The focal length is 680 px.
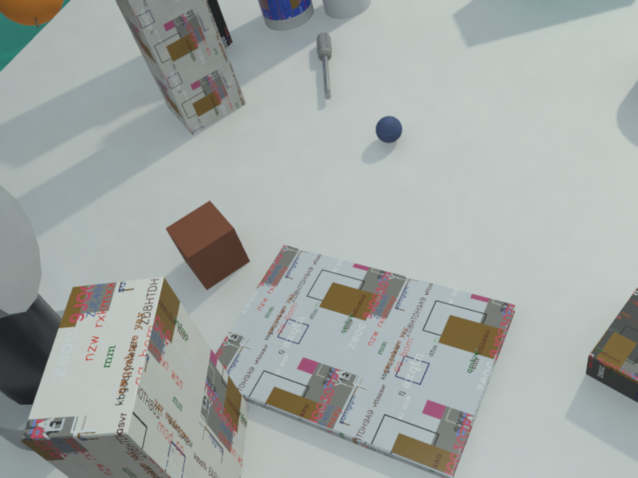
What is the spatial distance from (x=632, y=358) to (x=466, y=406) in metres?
0.114

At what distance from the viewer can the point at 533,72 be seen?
70.1cm

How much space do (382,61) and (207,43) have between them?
0.199 m

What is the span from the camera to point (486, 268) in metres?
0.557

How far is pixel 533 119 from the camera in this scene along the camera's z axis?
2.152ft

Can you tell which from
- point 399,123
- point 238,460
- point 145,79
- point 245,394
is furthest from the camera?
point 145,79

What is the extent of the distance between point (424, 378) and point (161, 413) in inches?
8.05

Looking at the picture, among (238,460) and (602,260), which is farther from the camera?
(602,260)

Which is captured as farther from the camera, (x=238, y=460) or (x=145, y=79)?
(x=145, y=79)

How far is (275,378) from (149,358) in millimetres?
172

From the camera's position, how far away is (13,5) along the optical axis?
2.164 ft

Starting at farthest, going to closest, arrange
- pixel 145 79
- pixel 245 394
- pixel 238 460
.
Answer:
pixel 145 79, pixel 245 394, pixel 238 460

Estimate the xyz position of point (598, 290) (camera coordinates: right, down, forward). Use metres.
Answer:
(0.215, 0.040, 0.520)

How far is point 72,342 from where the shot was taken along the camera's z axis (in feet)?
1.247

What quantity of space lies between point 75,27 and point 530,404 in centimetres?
83.9

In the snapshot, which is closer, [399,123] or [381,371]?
[381,371]

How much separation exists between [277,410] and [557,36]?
0.503 meters

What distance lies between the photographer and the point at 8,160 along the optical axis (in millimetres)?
810

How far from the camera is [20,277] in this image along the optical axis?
454 millimetres

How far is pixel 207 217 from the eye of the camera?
0.600m

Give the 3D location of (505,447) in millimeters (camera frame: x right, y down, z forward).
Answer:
(126, 142, 459)

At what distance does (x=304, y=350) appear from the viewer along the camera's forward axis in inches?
21.01

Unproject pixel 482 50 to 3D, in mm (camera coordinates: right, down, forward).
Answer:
(179, -207, 743)
